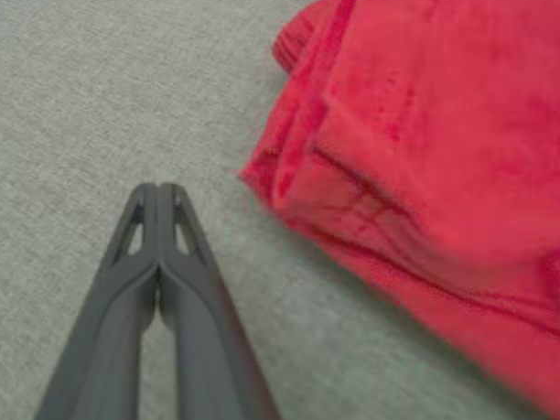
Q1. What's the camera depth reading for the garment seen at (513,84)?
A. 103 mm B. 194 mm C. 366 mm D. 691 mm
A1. A

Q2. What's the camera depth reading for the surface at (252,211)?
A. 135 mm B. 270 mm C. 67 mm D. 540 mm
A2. A

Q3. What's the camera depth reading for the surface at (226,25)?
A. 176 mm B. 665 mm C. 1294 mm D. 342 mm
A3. A

